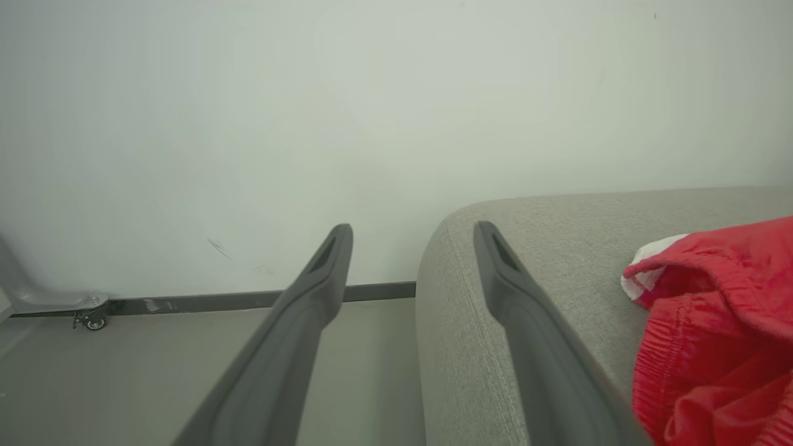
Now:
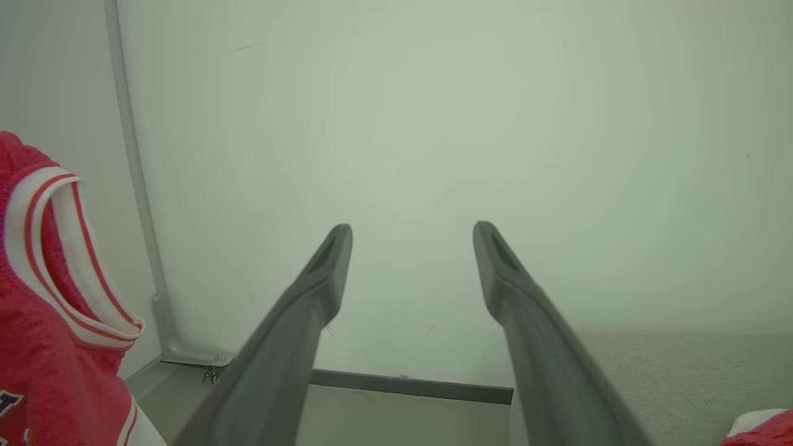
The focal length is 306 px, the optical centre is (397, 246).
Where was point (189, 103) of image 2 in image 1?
out of view
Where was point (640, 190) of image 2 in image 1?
[547, 44]
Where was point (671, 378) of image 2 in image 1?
[571, 226]
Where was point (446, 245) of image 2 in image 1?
[339, 127]
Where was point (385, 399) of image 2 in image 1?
hidden
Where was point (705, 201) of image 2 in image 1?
[611, 56]
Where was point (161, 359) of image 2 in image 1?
[12, 313]
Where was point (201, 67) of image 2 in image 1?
out of view
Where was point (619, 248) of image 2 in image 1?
[525, 117]
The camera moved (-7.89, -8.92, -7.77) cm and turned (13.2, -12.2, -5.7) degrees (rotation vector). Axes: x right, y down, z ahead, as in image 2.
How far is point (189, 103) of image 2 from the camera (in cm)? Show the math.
Same point in image 1: out of view, so can't triangulate
Depth ≈ 74.7 cm
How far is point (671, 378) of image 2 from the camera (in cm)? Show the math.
Same point in image 1: (571, 226)
Lens distortion: too large to triangulate
Depth ≈ 35.8 cm
